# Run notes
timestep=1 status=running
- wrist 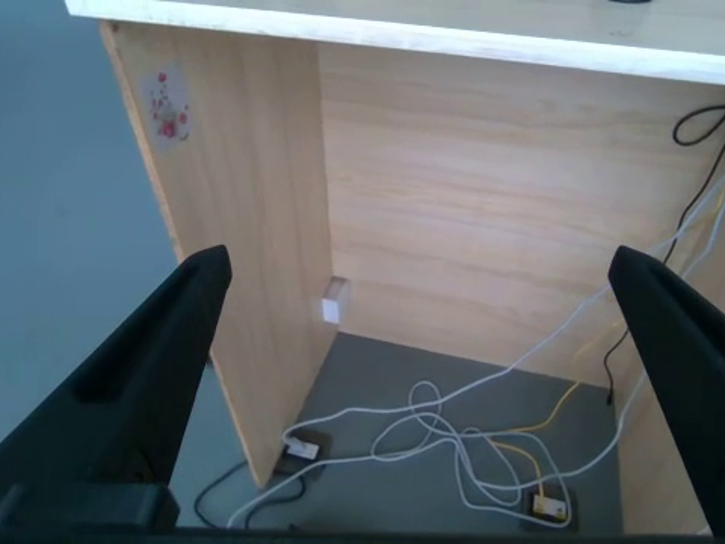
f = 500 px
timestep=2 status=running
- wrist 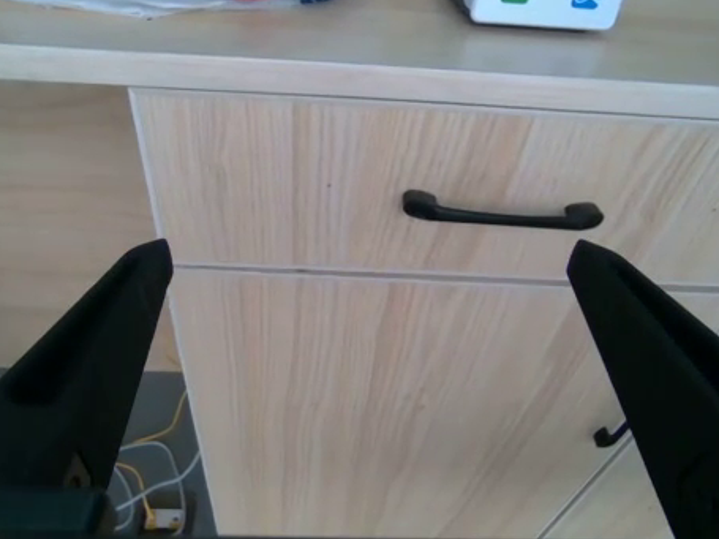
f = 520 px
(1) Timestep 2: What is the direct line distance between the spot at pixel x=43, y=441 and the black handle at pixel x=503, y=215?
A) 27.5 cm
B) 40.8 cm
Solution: A) 27.5 cm
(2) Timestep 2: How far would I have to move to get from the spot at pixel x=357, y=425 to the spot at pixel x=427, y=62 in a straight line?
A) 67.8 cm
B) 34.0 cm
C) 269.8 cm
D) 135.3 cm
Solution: B) 34.0 cm
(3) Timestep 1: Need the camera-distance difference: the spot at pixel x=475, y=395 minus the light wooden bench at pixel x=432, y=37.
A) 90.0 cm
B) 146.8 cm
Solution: A) 90.0 cm
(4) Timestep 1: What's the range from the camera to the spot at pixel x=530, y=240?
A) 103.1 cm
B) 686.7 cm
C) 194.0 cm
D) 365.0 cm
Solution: A) 103.1 cm
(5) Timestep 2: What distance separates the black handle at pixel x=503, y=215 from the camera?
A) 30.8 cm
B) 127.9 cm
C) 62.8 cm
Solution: A) 30.8 cm
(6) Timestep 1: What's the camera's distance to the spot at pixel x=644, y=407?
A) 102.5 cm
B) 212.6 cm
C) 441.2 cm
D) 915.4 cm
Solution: A) 102.5 cm
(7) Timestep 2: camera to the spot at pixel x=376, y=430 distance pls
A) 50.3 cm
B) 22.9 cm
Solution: A) 50.3 cm
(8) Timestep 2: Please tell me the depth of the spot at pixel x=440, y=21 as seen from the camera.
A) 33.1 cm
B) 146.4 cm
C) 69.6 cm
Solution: A) 33.1 cm
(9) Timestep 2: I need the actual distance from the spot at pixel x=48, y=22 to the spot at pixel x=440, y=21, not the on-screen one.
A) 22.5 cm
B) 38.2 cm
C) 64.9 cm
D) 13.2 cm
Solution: A) 22.5 cm
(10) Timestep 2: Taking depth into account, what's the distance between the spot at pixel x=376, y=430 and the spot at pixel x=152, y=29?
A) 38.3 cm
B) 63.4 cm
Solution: A) 38.3 cm
